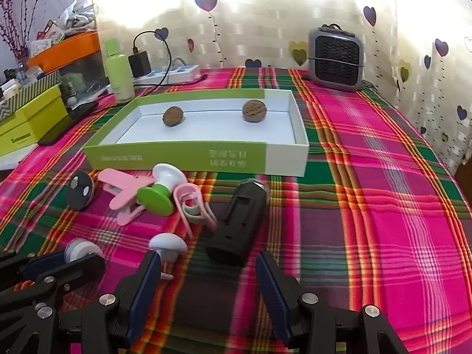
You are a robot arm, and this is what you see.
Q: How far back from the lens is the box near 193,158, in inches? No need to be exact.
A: 8 in
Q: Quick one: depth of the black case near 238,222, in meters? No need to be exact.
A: 0.15 m
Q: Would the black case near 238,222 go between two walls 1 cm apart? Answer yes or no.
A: no
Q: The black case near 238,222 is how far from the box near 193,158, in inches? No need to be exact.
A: 3 in
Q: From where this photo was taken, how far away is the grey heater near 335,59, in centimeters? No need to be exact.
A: 31 cm
